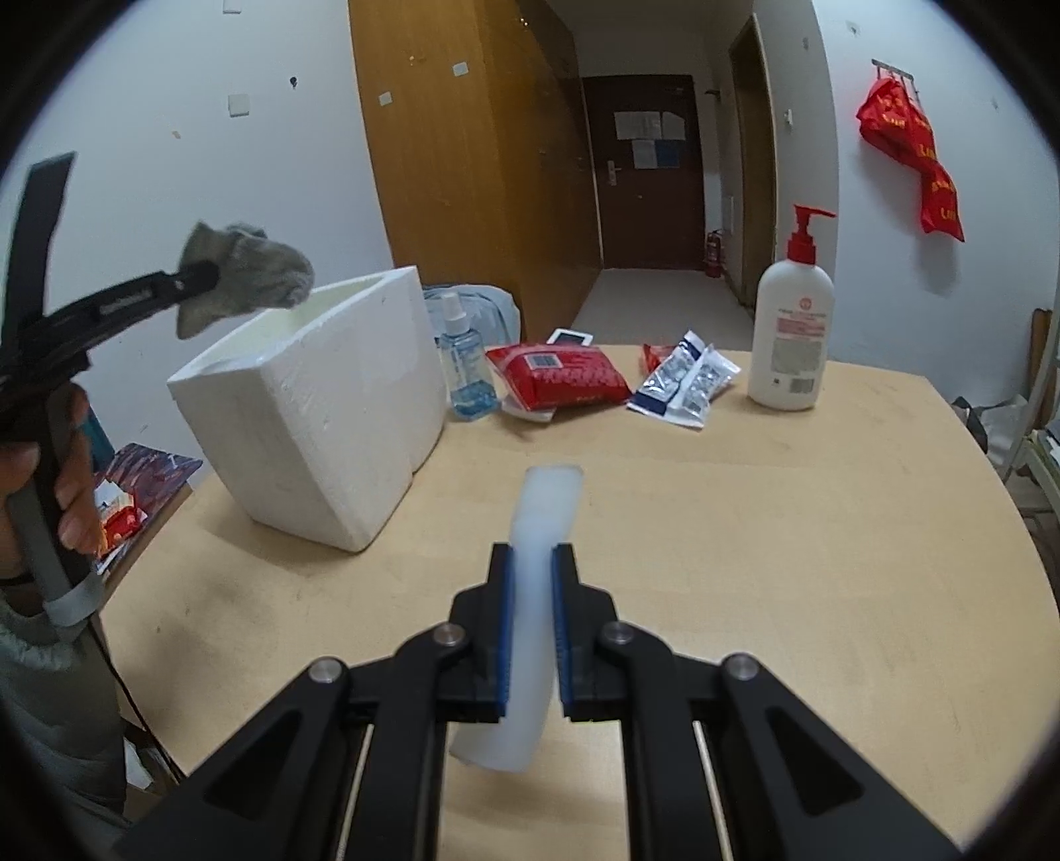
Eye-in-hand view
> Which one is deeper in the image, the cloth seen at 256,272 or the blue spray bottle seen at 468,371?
The blue spray bottle.
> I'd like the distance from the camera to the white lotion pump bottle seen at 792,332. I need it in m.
About 0.296 metres.
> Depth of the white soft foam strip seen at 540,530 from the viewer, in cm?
About 11.9 centimetres.
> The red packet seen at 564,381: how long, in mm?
About 115 millimetres.
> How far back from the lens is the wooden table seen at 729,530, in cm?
About 25.0 centimetres.
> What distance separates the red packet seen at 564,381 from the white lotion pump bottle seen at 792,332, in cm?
About 21.6 centimetres.
